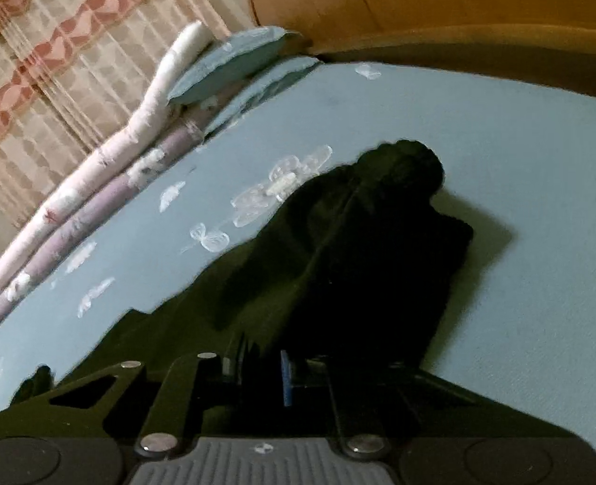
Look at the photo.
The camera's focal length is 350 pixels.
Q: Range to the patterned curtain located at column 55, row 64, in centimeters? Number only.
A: 176.1
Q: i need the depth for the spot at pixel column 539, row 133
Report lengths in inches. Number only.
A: 9.2
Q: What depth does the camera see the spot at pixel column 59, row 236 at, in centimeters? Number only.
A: 102.4
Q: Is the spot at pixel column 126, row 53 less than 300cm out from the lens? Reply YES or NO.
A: YES
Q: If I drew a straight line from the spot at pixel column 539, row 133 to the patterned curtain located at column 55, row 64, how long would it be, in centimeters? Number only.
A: 265.6
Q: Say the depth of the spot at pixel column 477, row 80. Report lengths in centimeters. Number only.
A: 35.9
